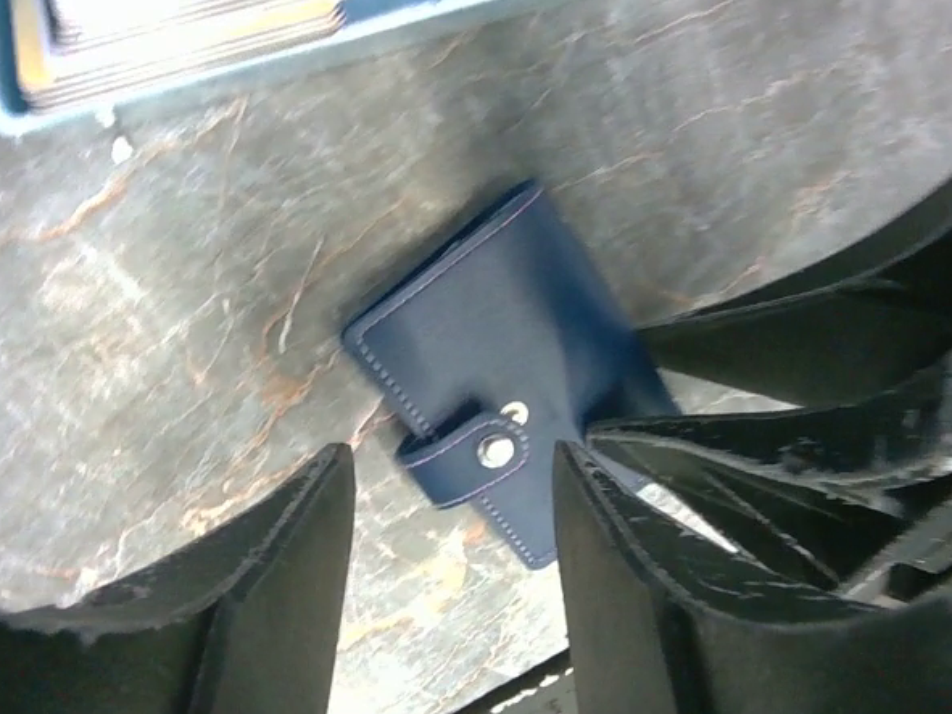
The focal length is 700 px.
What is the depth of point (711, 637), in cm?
5.6
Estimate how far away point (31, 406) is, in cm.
18.8
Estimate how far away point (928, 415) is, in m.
0.118
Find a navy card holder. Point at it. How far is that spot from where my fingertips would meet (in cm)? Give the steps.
Where the fingertips would meet: pixel (451, 460), depth ≈ 14.9 cm
Navy card holder: pixel (498, 353), depth ≈ 20.5 cm
Forward = object depth - fingertip depth = 20.5 - 14.9 = 5.6 cm
Right of the fingertips ≈ 1.3 cm
Down from the fingertips ≈ -2.4 cm
Distance = √(forward² + right² + down²) = √(5.6² + 1.3² + (-2.4)²) = 6.2 cm
